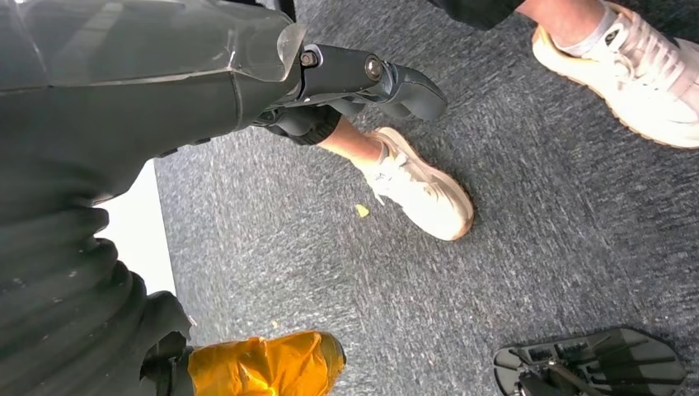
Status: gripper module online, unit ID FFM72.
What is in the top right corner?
A light-coloured sneaker

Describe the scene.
The camera looks down at a speckled grey carpet where a person in light-coloured sneakers and dark trousers is standing. Black robotic parts fill the left side, with a shiny orange-gold wrapped object below them. A dark, flat, ribbed object is at the bottom right, and a small yellow scrap lies on the carpet.

Find the difference in distance from the camera, the spot at pixel (177, 172) versus the grey carpet at (462, 272).
56.2 centimetres

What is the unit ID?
The unit ID is FFM72.

